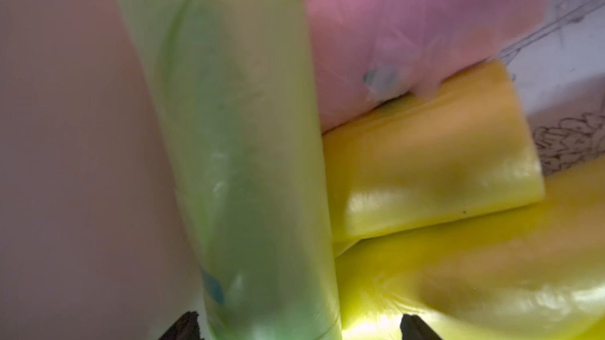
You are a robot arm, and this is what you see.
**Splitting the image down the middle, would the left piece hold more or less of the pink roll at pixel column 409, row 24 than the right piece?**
less

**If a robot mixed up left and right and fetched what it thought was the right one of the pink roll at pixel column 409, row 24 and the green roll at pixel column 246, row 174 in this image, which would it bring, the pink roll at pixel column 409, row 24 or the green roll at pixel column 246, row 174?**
the green roll

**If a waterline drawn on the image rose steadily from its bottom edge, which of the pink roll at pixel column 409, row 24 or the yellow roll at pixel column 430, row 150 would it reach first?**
the yellow roll

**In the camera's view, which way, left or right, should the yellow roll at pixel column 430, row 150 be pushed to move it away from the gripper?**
right

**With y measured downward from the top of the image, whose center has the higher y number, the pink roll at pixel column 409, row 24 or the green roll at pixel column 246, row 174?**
the green roll

